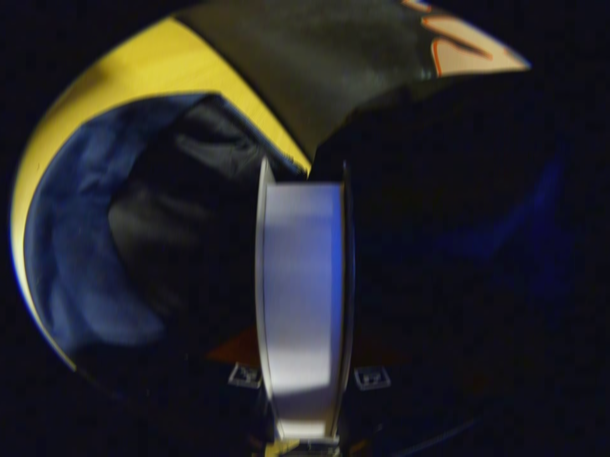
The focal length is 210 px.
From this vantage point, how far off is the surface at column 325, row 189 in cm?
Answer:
That's 6.8 cm.
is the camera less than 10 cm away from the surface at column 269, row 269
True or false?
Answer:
true
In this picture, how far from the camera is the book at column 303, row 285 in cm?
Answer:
It's roughly 6.3 cm from the lens.
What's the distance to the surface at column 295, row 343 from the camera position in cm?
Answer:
About 6.0 cm from the camera.
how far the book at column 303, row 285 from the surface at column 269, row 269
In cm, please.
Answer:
roughly 1.3 cm
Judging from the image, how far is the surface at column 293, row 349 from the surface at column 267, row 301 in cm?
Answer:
It comes to 2.2 cm.
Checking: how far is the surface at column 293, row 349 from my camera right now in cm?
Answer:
It's about 5.9 cm away.
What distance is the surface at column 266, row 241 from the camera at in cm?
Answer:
Somewhere near 6.5 cm.
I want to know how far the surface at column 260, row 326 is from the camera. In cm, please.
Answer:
Depth: 6.0 cm.
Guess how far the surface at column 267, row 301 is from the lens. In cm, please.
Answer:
Depth: 6.2 cm.
